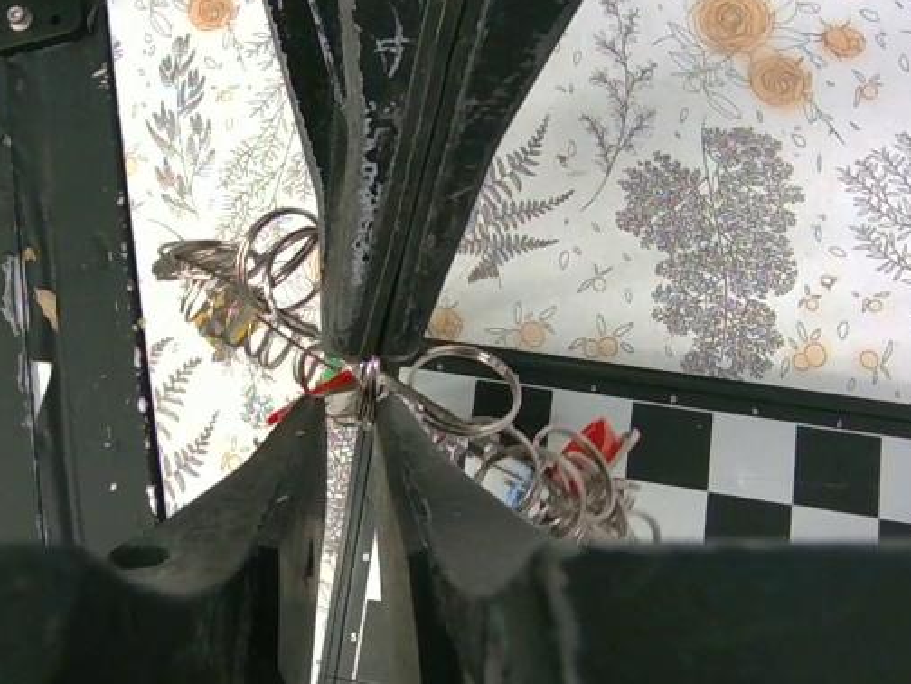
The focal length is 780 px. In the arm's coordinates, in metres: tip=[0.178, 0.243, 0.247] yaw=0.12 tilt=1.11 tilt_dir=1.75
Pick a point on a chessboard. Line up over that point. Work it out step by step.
Chessboard: at (752, 465)
Where the gripper would land: (416, 466)
Gap right in the picture ≈ 0.150 m
Gap up in the picture ≈ -0.003 m
Picture right, in the arm's axes = (cos(yaw), sin(yaw)) = (cos(0.12), sin(0.12)) = (0.993, 0.120)
Picture up, in the arm's axes = (-sin(yaw), cos(yaw)) = (-0.120, 0.993)
Move = gap right · picture right + gap up · picture up = 0.150 · (0.993, 0.120) + (-0.003) · (-0.120, 0.993) = (0.149, 0.015) m
Target = tip + move = (0.178, 0.243) + (0.149, 0.015) = (0.327, 0.258) m
Length of the move = √(0.149² + 0.015²) = 0.150 m
Lined up before moving (within 0.02 m)? 0.150 ≥ 0.02, so no
